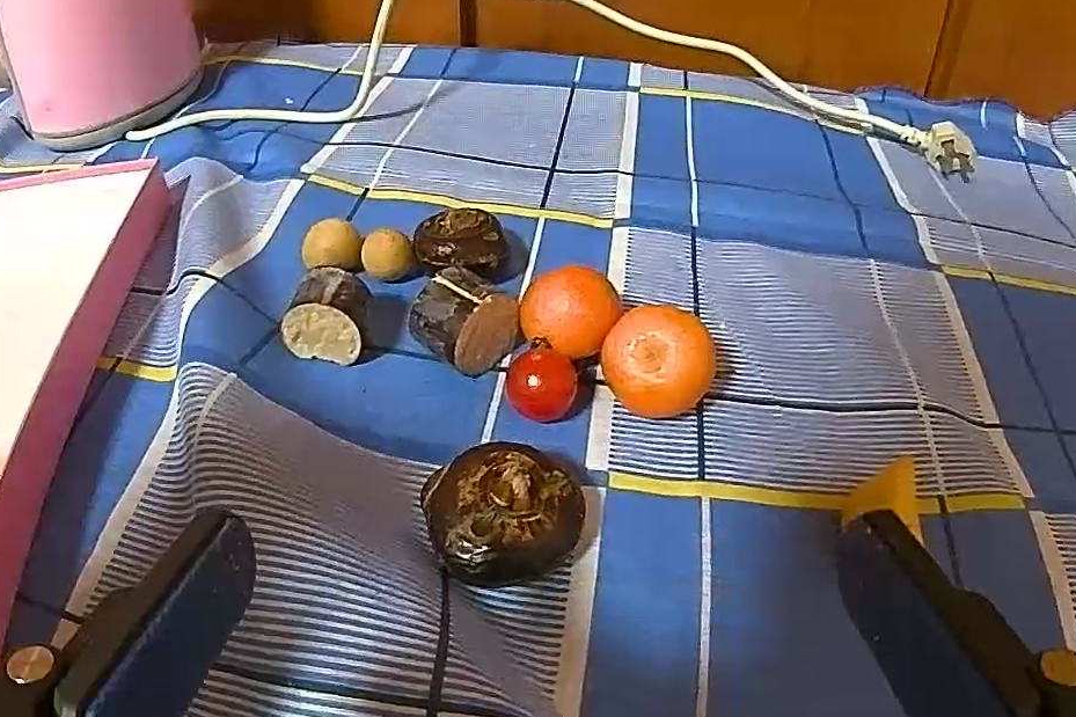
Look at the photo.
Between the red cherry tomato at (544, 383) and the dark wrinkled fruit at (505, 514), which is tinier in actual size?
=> The red cherry tomato.
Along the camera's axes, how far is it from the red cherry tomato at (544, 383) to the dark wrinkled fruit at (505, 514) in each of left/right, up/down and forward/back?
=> 11 mm left; 33 mm down; 50 mm back.
